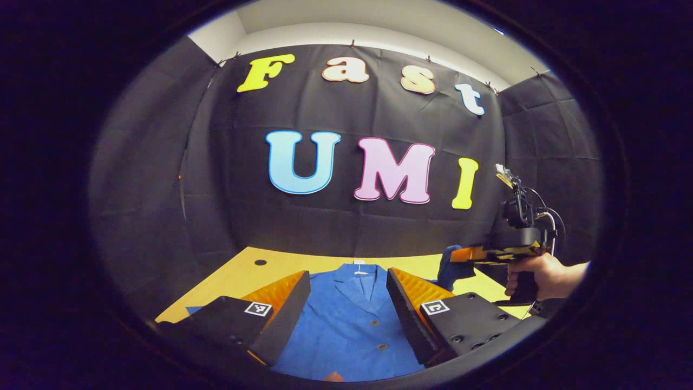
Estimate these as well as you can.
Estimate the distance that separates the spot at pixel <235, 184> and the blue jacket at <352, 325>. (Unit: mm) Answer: 819 mm.
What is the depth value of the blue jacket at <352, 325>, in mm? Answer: 320 mm.
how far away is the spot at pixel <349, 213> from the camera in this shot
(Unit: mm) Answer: 771 mm.
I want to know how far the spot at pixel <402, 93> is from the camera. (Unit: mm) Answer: 682 mm.
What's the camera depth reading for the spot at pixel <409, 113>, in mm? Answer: 696 mm.
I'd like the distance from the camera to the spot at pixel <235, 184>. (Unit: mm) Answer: 730 mm.
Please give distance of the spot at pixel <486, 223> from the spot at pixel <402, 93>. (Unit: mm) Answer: 956 mm.
